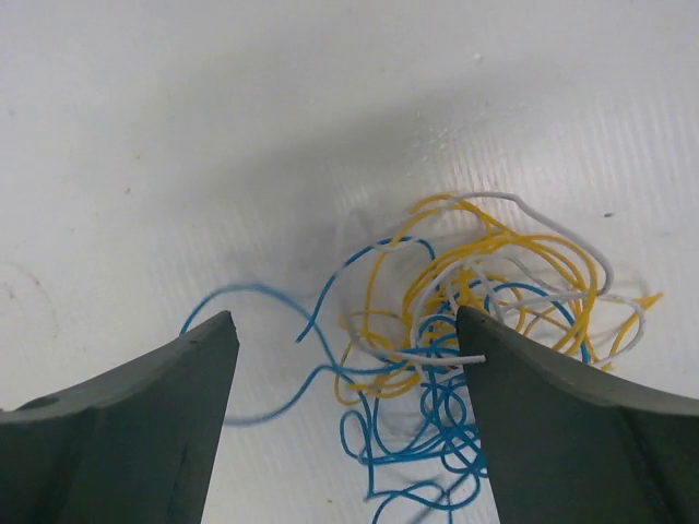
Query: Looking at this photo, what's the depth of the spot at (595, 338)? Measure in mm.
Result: The depth is 196 mm.
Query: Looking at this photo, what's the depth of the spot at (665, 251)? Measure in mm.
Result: The depth is 189 mm.
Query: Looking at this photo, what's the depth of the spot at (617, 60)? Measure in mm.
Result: The depth is 183 mm.
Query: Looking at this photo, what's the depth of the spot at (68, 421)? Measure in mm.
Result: The depth is 61 mm.
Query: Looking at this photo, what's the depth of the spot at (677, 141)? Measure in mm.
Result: The depth is 184 mm.
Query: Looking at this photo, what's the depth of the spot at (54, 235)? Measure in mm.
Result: The depth is 213 mm.
